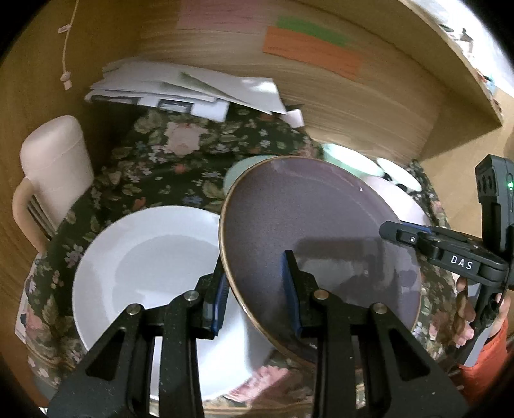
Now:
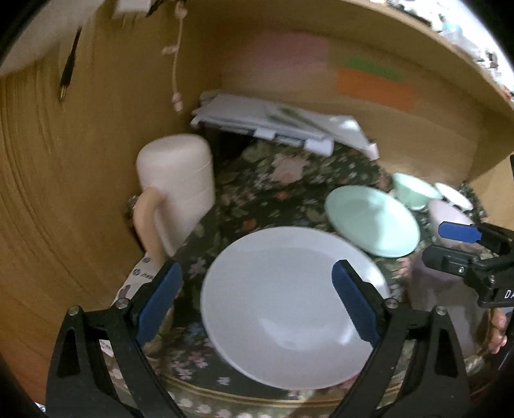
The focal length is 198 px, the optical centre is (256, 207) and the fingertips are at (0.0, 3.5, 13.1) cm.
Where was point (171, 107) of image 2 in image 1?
[62, 86]
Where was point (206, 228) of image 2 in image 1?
[79, 214]
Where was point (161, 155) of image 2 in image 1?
[32, 144]
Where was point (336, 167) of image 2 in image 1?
[241, 134]
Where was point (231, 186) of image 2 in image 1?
[126, 162]
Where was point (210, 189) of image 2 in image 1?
[82, 172]
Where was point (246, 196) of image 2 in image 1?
[142, 171]
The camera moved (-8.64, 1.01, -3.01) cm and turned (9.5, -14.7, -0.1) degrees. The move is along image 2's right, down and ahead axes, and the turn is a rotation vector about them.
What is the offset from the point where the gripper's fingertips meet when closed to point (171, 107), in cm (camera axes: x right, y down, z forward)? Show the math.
Match in image 1: (62, 86)
Lens distortion: too large to triangulate
Depth ≈ 22.0 cm
Right of the camera ≈ -11.4 cm
Down from the camera ≈ -13.2 cm
Offset = (right, down, depth) − fingertips = (-11.4, -13.2, 22.0) − (0.0, 3.5, 13.1) = (-11.4, -16.7, 8.9) cm
Would closing now pinch that exact spot? no
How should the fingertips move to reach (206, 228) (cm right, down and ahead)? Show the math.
Match in image 1: (79, 214)
Lens distortion: too large to triangulate
Depth ≈ 20.7 cm
Right of the camera ≈ -5.4 cm
Down from the camera ≈ 2.3 cm
Offset = (right, down, depth) − fingertips = (-5.4, 2.3, 20.7) − (0.0, 3.5, 13.1) = (-5.4, -1.2, 7.6) cm
Would closing now pinch that exact spot? no
